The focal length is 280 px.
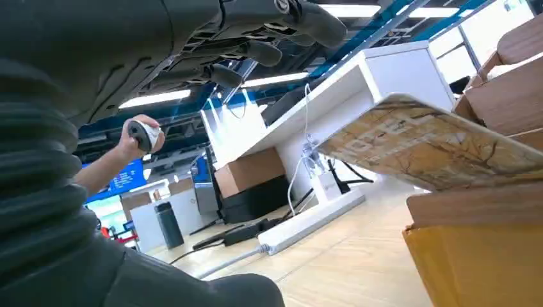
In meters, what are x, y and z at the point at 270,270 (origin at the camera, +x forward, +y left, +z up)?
(0.327, 0.007, -0.138)

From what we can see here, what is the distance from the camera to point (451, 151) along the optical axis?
0.091 meters

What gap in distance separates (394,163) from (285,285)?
20.4 cm

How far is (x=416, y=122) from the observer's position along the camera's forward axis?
0.080 meters

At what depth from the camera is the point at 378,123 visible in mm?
85

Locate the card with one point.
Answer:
[435,144]

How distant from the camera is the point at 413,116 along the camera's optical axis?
78mm

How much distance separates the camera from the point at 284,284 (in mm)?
272

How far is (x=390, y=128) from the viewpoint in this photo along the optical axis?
87mm

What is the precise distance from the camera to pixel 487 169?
3.86 inches

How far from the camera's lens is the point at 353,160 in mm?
118

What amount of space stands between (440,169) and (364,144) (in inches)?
1.31

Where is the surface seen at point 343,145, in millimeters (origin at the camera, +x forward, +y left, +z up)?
(106, -26, 4)
